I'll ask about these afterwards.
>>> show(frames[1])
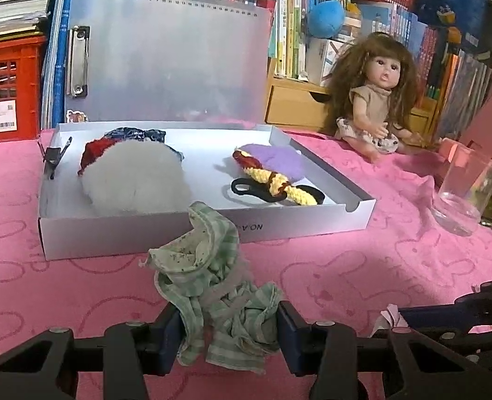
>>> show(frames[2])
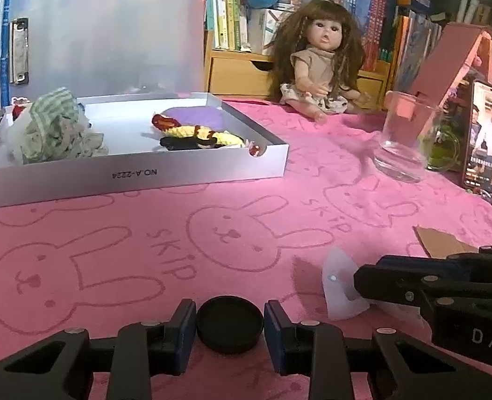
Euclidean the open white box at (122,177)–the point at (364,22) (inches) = 30
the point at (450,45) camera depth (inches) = 18
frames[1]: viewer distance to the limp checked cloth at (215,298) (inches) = 5
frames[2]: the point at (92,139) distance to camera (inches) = 11
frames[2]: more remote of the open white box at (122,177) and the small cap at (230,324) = open white box
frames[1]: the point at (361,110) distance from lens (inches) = 23
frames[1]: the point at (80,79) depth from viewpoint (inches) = 16
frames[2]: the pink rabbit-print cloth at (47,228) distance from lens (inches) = 9
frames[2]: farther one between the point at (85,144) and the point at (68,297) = point at (85,144)
